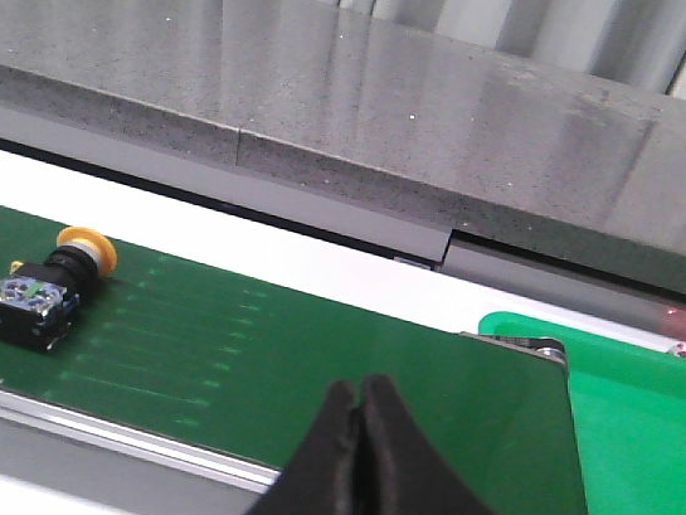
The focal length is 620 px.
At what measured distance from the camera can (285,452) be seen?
0.324 m

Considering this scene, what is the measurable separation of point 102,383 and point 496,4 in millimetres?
923

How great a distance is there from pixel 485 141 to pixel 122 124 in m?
0.383

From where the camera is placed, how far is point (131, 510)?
0.352 metres

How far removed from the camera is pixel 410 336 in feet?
1.380

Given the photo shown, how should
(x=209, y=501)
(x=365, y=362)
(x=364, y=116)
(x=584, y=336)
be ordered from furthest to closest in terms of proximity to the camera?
(x=364, y=116)
(x=584, y=336)
(x=365, y=362)
(x=209, y=501)

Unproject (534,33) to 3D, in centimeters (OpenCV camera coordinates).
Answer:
(33.3, -39.0, 107.8)

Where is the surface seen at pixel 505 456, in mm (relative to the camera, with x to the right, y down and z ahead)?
(92, 113, 351)

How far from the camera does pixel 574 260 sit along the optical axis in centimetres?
57.7

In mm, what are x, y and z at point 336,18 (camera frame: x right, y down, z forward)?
(-10, -392, 1022)

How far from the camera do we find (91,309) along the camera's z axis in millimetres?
385

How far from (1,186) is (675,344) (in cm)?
65.7

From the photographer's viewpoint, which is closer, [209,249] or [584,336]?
[584,336]

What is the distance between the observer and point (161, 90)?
62.4 centimetres

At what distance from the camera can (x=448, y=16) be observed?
1084mm

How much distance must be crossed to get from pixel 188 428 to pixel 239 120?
358 millimetres

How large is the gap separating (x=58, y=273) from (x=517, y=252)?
42.1 cm

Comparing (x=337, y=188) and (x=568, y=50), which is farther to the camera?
(x=568, y=50)

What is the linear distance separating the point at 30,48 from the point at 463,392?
0.550 metres

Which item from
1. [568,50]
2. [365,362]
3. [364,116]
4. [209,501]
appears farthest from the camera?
[568,50]

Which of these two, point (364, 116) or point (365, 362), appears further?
point (364, 116)

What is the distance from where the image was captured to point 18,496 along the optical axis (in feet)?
1.146

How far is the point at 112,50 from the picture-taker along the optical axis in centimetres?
68.3
